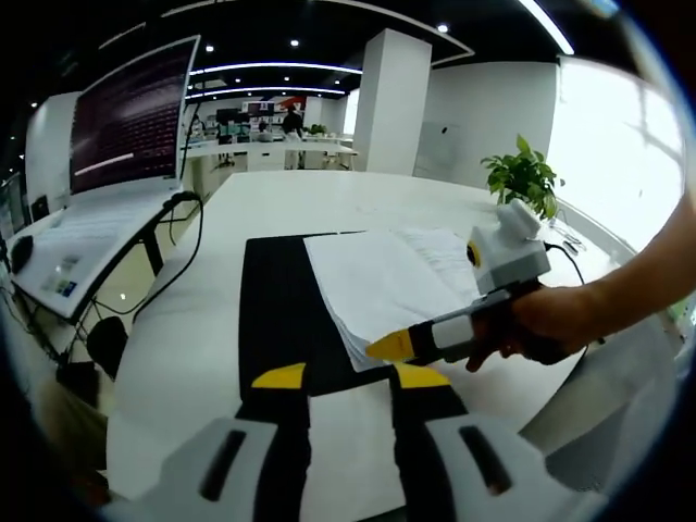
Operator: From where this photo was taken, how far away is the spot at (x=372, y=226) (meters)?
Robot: 0.525 m.
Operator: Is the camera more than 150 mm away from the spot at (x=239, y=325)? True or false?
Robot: True.
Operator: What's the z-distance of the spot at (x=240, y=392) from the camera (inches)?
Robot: 6.9 in.
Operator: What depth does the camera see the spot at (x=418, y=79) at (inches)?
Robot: 89.3 in.
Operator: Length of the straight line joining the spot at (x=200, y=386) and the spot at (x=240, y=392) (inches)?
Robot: 1.8 in.
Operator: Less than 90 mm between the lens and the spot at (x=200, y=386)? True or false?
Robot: False.
